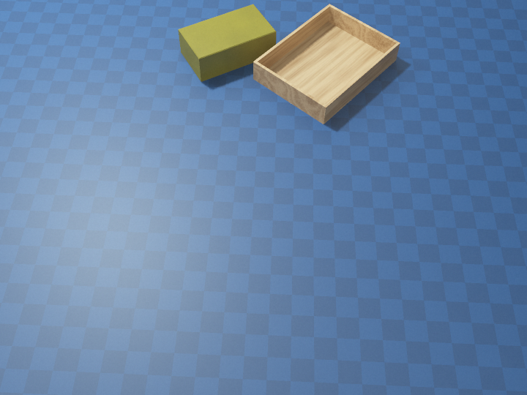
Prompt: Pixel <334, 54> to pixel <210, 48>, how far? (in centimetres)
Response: 14.1 cm.

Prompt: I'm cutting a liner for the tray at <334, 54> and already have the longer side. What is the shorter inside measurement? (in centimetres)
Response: 9.1 cm.

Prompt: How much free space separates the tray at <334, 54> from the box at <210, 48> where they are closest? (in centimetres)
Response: 0.7 cm.

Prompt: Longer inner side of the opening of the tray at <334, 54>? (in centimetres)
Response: 12.3 cm.

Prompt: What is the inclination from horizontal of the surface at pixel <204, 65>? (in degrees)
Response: 90°.

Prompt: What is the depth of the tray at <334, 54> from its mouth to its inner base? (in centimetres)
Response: 2.2 cm.

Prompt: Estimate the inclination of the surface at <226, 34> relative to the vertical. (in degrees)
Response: 90°.

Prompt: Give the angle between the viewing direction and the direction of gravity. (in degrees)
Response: 35°.

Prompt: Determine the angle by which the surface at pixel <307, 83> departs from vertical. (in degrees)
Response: 90°.

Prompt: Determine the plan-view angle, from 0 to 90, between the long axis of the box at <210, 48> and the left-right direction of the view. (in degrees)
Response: 29°.

